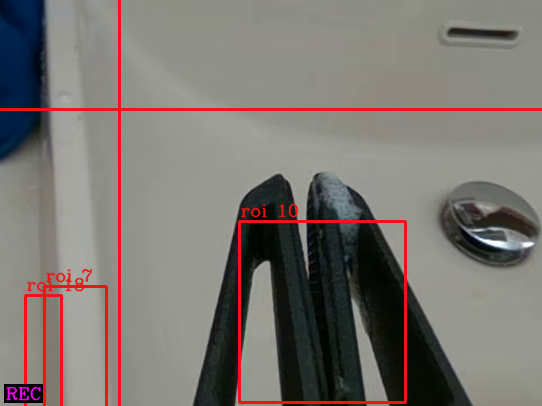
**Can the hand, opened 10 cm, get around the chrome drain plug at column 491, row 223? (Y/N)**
Y

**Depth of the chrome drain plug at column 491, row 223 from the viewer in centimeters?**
50.2 cm

